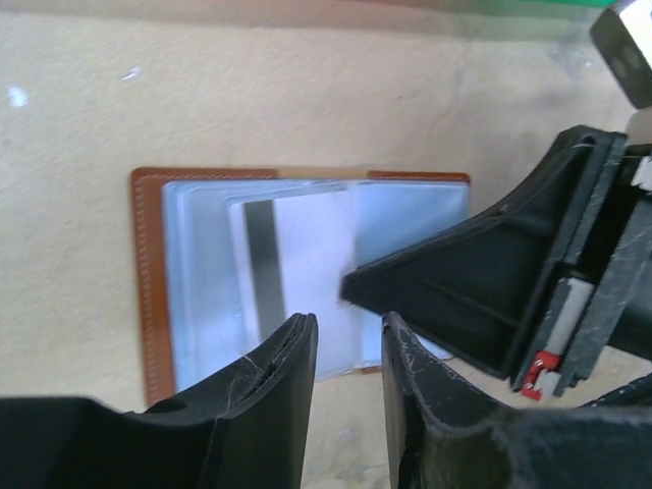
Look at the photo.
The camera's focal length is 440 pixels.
Looking through the camera, pixel <291, 261> is about 0.20 m away.
Between pixel <647, 198> and pixel <24, 47>, the one lying at greater depth is pixel <24, 47>.
A straight line from pixel <86, 294> to pixel <67, 194> would be 0.04 m long.
Of pixel <86, 294> and pixel <219, 437>, the one sitting further away is pixel <86, 294>.
The camera sees pixel <357, 196> at a depth of 0.20 m.
Pixel <67, 194> lies at roughly 0.17 m from the camera.
Pixel <24, 47> lies at a distance from pixel <291, 261> of about 0.12 m.
